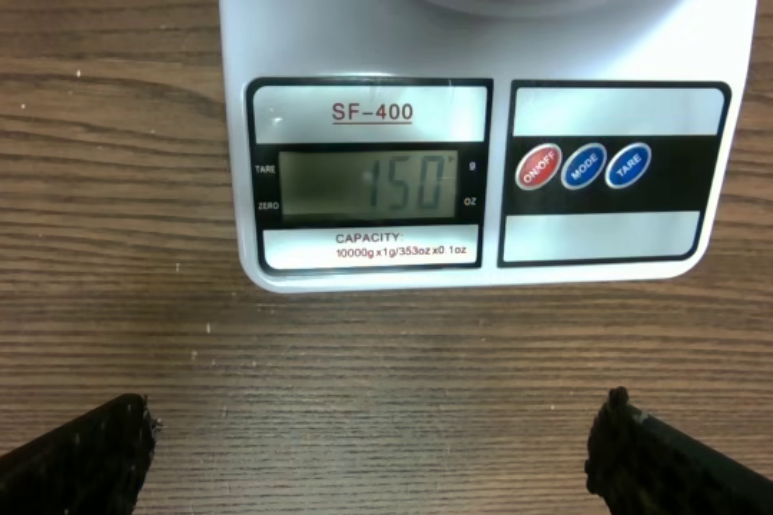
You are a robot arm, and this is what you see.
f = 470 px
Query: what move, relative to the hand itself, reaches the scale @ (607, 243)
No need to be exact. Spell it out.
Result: Seven centimetres to the right, one centimetre up, six centimetres forward.
